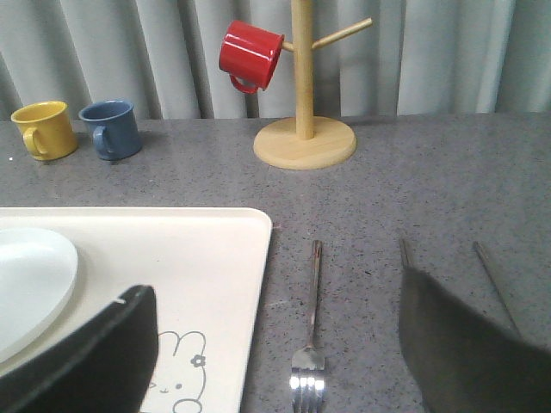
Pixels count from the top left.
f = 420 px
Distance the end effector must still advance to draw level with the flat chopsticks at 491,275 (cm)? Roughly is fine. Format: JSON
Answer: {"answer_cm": 24}
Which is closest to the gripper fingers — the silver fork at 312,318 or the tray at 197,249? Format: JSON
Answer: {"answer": "silver fork"}
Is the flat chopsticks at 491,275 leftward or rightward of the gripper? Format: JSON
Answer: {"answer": "right"}
